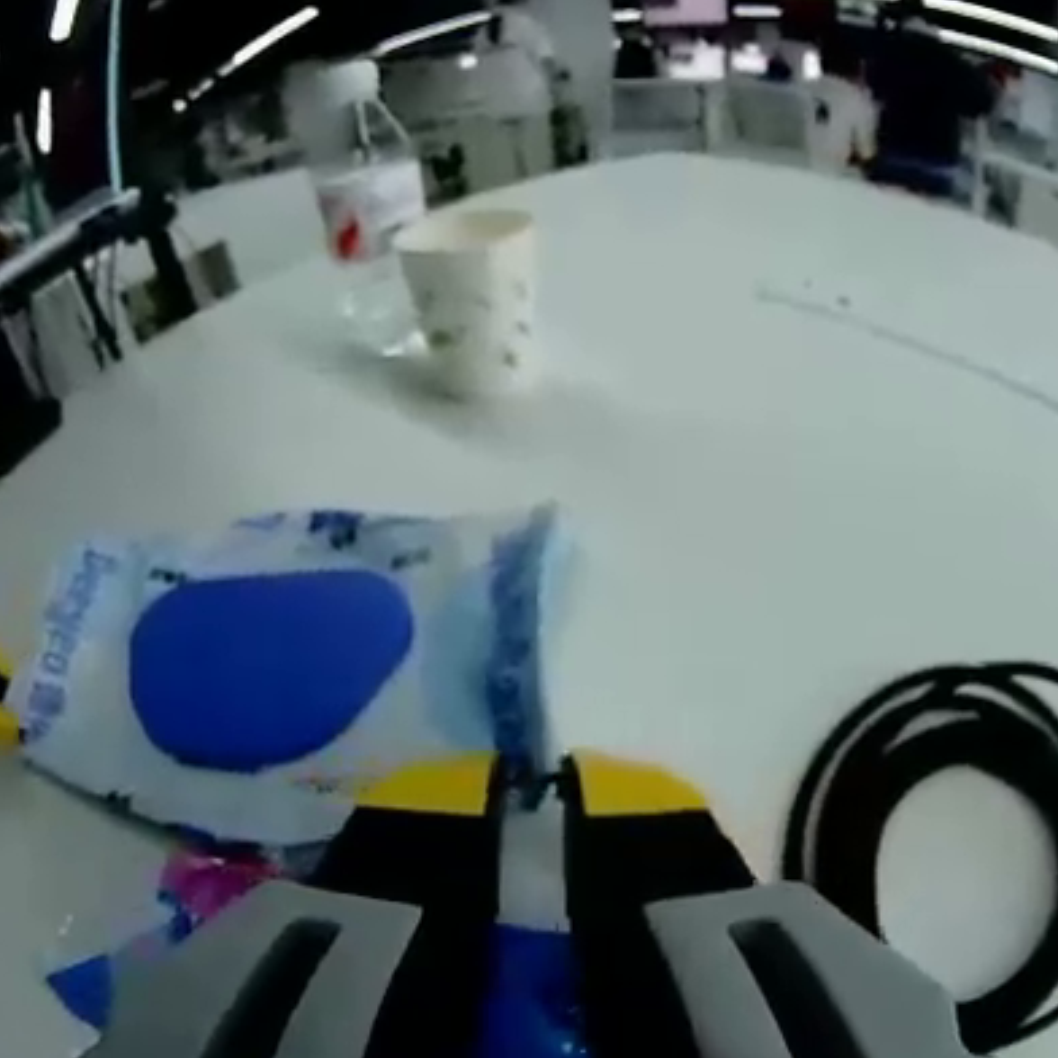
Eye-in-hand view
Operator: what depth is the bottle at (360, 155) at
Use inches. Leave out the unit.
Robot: 9.8
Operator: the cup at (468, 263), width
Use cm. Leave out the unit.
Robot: 5.4
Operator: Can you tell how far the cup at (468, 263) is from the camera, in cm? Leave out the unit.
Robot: 22.3
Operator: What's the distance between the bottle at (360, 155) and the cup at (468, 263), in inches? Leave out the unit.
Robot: 4.1
